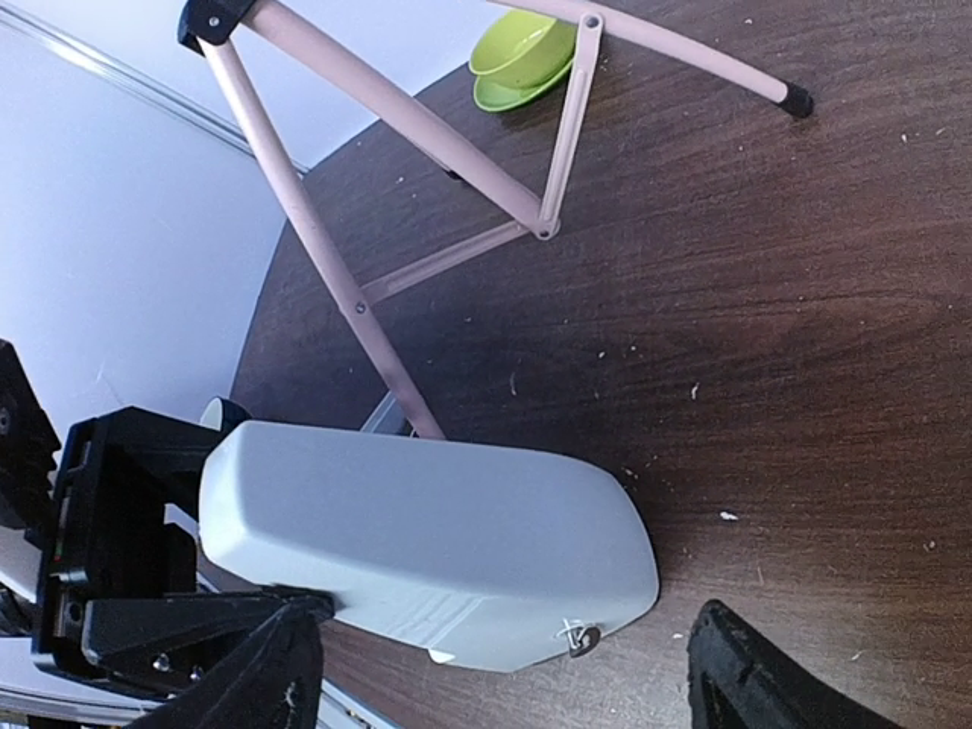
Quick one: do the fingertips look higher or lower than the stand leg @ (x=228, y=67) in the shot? lower
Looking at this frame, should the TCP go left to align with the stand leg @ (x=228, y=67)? yes
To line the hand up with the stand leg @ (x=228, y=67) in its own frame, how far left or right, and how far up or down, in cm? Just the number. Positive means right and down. (-11.6, -13.2)
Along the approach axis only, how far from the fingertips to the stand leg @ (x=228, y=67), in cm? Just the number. 14.9
